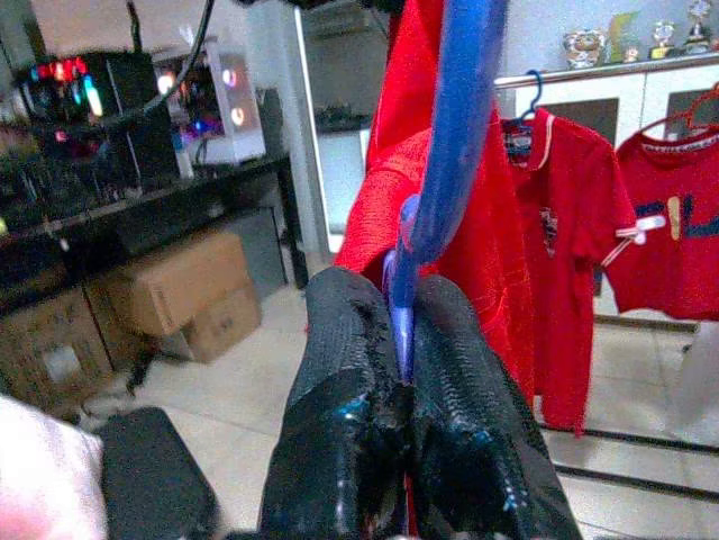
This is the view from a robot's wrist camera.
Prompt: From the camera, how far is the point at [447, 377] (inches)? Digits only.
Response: 2.6

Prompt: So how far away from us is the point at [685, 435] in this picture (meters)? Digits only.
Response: 1.031

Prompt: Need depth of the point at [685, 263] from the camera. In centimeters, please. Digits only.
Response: 80.6

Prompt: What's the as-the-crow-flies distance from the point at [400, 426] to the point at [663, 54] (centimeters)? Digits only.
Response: 198.2

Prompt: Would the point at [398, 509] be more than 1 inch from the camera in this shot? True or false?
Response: True.

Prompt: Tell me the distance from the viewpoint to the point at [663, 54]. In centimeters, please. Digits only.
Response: 155.8

